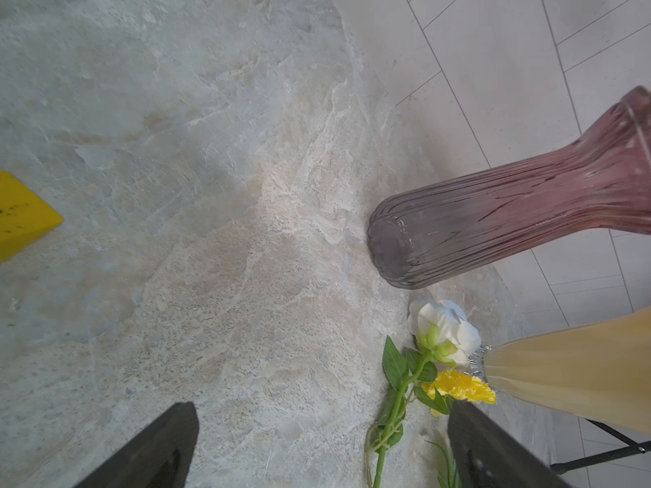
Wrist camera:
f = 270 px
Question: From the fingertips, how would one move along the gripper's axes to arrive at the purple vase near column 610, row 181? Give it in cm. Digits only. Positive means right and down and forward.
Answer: 20.3, -4.4, 13.3

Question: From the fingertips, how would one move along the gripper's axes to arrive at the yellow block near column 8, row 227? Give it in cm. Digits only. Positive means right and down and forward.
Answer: -12.7, -4.8, 4.1

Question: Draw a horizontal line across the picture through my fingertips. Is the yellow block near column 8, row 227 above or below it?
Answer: above

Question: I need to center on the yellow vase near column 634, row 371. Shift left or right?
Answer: right

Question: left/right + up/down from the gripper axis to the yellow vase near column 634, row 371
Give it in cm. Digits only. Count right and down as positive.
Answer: 29.4, 12.0

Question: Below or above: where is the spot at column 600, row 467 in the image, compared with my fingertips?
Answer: below

